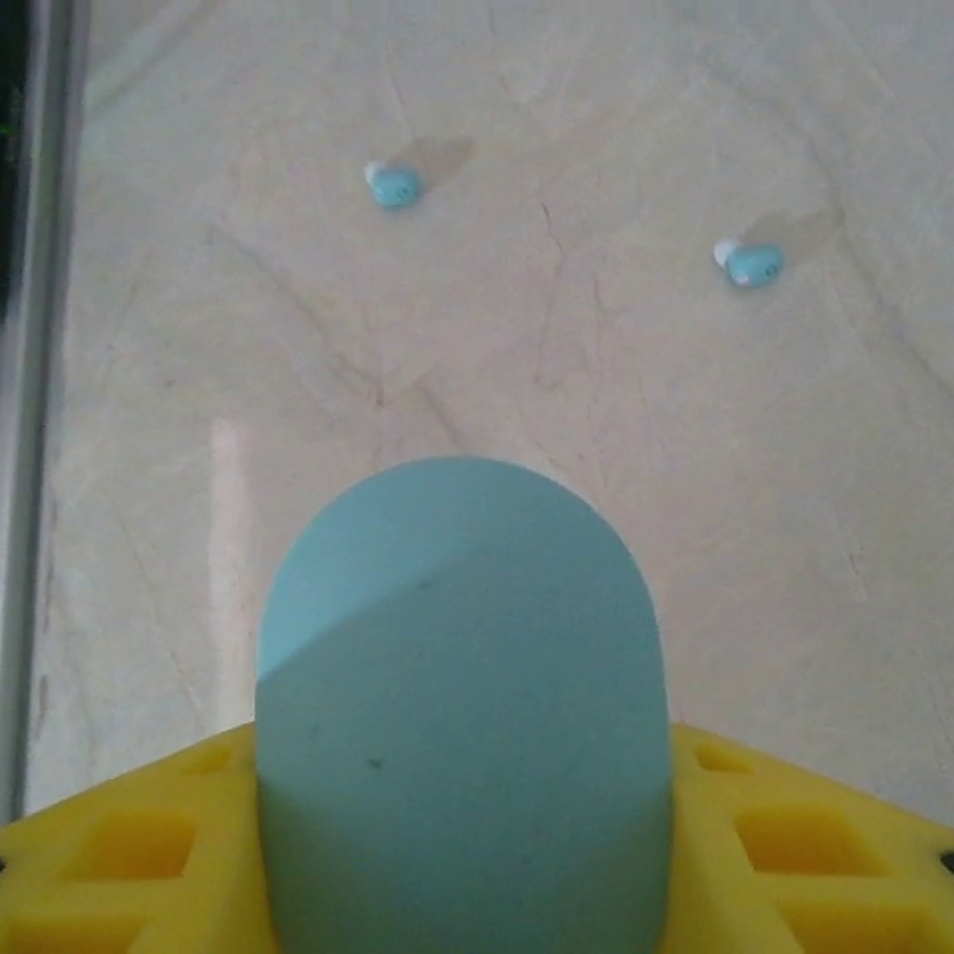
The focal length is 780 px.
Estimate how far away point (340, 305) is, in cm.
35.0
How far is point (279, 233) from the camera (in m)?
0.36
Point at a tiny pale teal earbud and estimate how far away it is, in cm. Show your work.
Location: (394, 183)
Endpoints: (370, 185), (422, 185)
Size in pixels = 422 - 370 = 52 px
True size: about 2.3 cm
Depth = focal length * true size / size in pixels = 780 * 2.3 / 52 = 34.5 cm
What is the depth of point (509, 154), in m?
0.36
